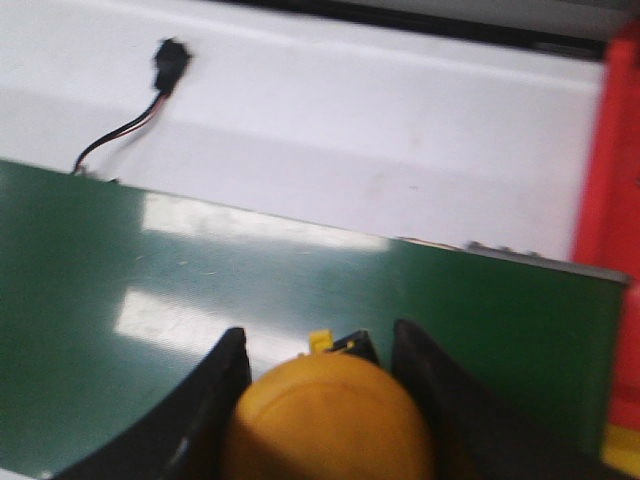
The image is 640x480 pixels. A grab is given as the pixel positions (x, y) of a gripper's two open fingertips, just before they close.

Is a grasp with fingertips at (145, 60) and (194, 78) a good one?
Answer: Yes

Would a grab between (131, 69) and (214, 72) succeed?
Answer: Yes

